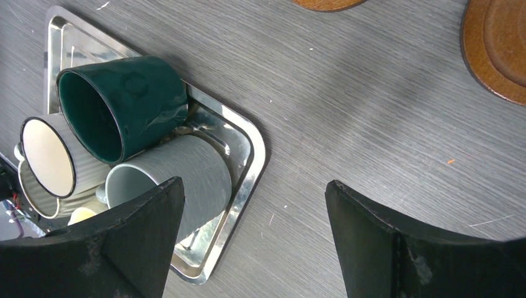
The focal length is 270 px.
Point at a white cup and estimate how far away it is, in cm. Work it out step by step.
Location: (68, 171)
Edge pixels: (24, 120), (87, 189)
Size in the image = sqrt((87 - 24)**2 + (189 - 120)**2) = 93 px
True size ~ 9.3 cm
Depth = focal length * true size / size in the image = 270 * 9.3 / 93 = 27.0 cm
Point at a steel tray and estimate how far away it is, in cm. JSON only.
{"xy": [79, 46], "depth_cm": 34.4}
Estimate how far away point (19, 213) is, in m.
0.565
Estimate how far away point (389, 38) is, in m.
0.195
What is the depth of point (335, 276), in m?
0.275
